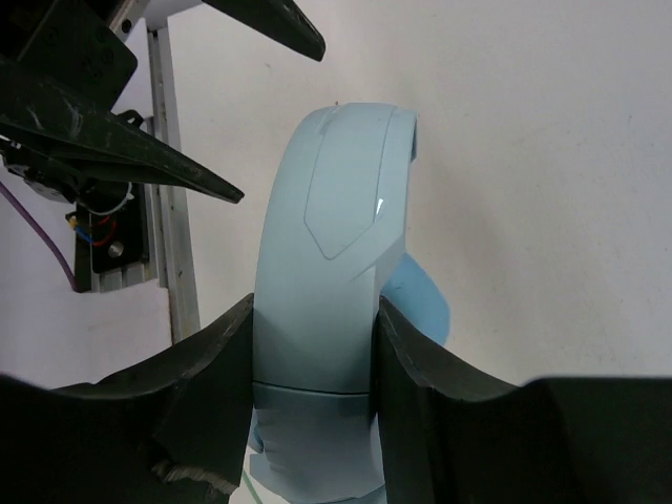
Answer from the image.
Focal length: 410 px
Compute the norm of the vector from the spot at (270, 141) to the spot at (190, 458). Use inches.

15.4 inches or so.

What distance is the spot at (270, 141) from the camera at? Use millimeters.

Close to 429 millimeters.

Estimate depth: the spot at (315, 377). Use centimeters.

Close to 11.9 centimeters.

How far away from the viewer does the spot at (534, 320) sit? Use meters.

About 0.358 meters.

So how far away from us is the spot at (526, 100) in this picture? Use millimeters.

I'd estimate 406 millimeters.

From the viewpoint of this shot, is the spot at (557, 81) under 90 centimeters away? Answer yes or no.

Yes.

